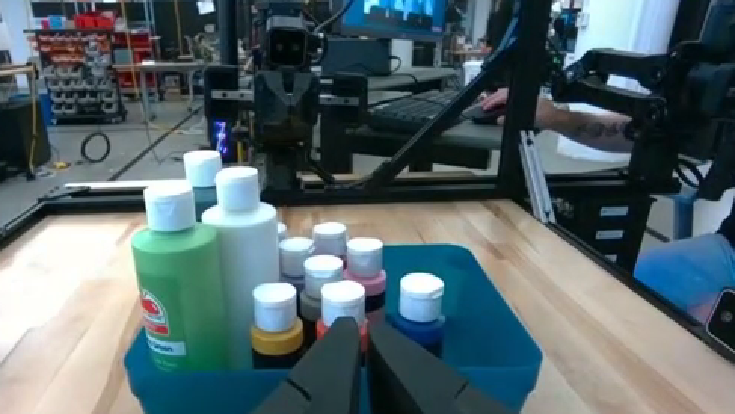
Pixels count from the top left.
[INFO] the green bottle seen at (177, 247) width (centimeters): 4.4
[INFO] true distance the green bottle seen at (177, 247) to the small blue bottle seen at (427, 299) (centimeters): 15.1
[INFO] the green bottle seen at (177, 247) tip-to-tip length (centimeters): 11.2
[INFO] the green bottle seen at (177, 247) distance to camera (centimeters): 26.7
